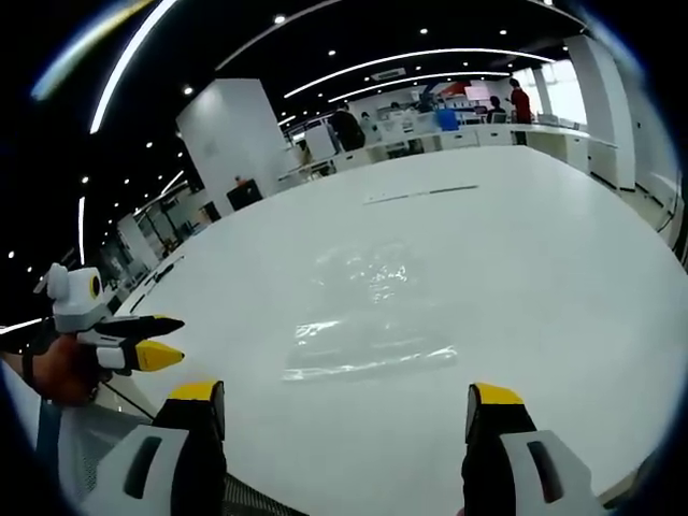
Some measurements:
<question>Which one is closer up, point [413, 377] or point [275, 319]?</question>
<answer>point [413, 377]</answer>
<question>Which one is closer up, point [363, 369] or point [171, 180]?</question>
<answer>point [363, 369]</answer>
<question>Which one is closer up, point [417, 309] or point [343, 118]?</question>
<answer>point [417, 309]</answer>
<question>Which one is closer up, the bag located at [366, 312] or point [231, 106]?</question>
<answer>the bag located at [366, 312]</answer>
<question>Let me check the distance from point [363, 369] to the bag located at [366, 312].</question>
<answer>7.4 cm</answer>
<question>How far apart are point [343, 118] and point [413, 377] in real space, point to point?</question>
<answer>261.8 cm</answer>
